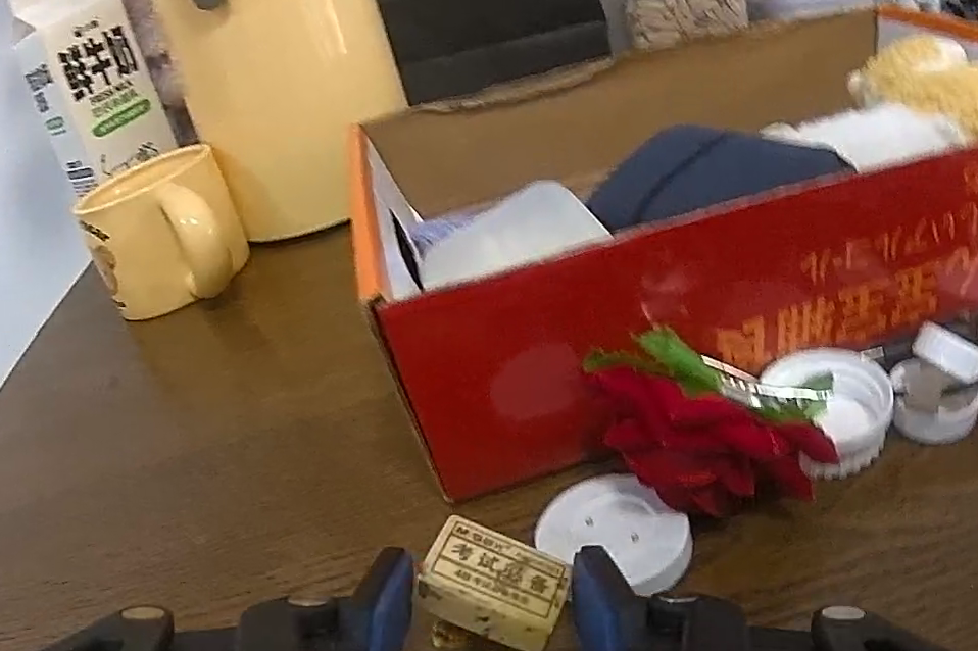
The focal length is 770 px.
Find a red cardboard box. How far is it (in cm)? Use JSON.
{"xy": [848, 259], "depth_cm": 20.7}
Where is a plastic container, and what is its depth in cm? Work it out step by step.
Position in the image: (542, 218)
Opposite edges: (422, 260), (584, 206)
Size in the image = √((584 - 422)² + (260 - 206)²) = 171 px
True size ≈ 6.0 cm
Distance = focal length · true size / size in the image = 770 · 6.0 / 171 = 27.0 cm
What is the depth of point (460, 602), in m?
0.152
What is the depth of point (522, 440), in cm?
22.0
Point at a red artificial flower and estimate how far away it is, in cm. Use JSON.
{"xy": [701, 453], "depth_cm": 17.8}
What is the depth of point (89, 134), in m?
0.474
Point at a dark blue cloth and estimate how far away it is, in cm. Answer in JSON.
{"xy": [690, 167], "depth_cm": 28.0}
